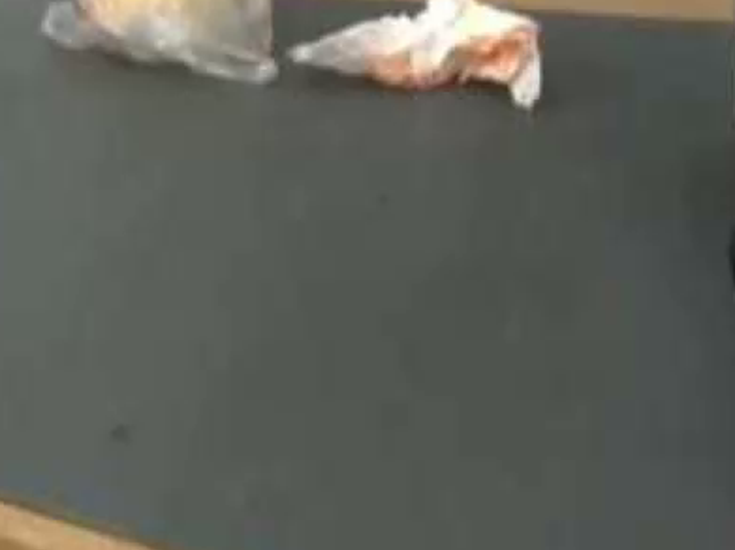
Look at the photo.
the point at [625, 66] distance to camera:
47.0 cm.
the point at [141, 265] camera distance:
32.0 cm.
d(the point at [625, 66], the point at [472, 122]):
10.2 cm.
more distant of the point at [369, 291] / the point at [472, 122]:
The point at [472, 122].
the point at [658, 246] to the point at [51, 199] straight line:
23.1 cm.
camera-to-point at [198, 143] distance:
39.5 cm.
